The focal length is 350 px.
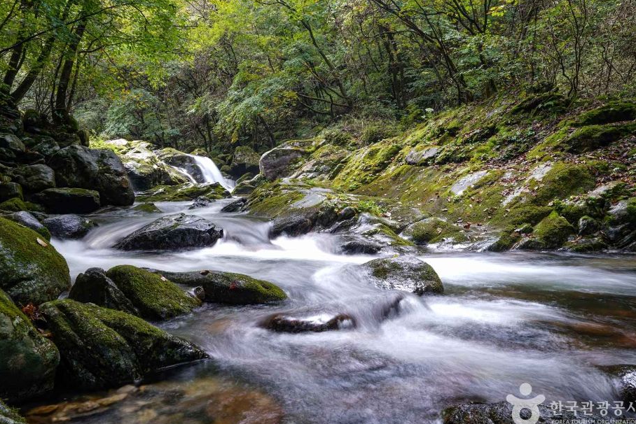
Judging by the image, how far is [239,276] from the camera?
17.5 ft

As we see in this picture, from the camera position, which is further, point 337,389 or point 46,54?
point 46,54

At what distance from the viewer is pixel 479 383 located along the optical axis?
9.74 ft

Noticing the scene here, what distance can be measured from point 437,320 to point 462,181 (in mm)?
5996

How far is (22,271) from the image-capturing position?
3640 mm

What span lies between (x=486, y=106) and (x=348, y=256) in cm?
799

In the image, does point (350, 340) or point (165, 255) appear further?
point (165, 255)

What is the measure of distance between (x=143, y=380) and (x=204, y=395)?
58cm

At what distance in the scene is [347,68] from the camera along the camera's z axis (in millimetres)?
20142

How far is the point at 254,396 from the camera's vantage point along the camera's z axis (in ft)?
9.22

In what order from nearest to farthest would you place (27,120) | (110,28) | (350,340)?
(350,340), (110,28), (27,120)

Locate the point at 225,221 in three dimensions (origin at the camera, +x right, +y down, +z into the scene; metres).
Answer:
(-2.95, 0.30, 11.08)

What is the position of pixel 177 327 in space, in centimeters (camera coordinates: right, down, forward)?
(-165, 136, 408)

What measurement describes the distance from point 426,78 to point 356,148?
16.3ft

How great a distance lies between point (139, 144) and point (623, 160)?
2522 cm

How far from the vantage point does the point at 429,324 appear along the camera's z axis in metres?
4.38

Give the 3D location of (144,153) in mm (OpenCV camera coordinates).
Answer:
(-10711, -3609, 21520)

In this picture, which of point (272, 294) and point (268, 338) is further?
point (272, 294)

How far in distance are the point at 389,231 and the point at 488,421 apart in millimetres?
6276

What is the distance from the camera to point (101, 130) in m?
30.0

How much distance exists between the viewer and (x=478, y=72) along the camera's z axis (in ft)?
39.1

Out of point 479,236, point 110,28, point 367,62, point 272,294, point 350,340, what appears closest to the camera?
point 350,340

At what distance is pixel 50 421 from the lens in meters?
2.38
